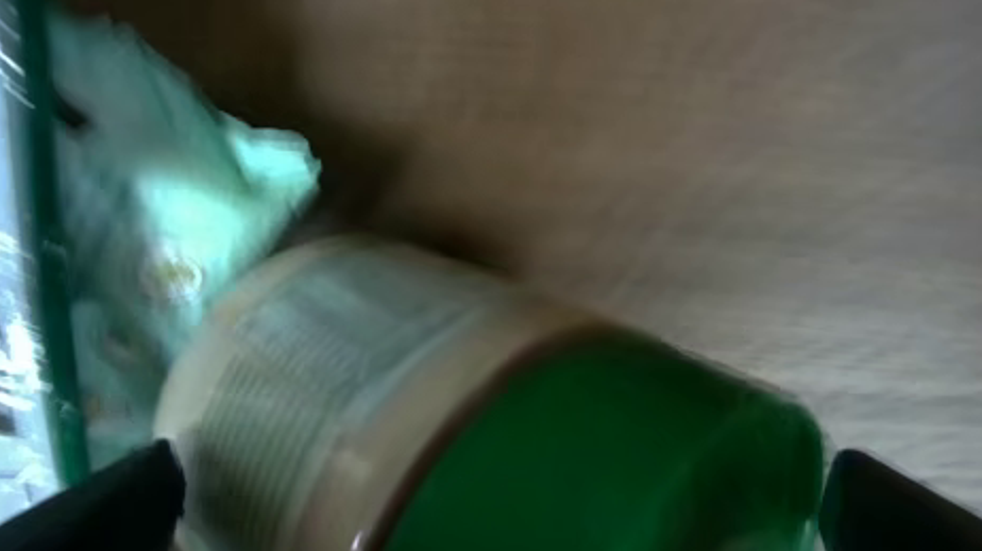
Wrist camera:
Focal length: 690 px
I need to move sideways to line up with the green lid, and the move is 1.2 cm right.
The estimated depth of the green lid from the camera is 7.0 cm.
